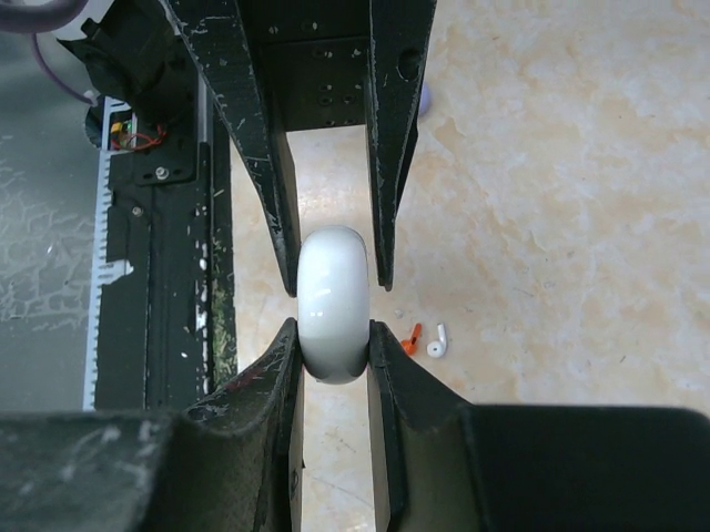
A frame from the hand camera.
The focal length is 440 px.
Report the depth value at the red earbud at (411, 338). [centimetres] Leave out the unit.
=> 40.9
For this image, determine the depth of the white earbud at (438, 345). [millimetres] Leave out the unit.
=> 403
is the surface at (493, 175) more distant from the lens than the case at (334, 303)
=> Yes
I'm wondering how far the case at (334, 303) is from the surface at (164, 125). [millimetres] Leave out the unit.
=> 462
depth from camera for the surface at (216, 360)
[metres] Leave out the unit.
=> 0.437
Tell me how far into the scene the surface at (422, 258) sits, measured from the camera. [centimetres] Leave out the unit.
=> 43.5
